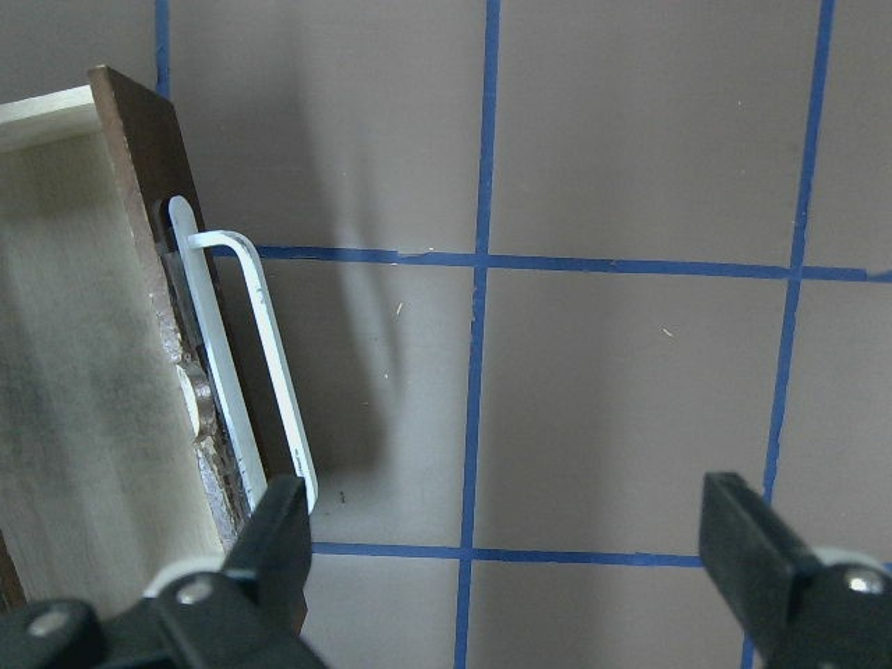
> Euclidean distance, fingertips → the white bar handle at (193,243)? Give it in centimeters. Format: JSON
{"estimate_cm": 24.0}
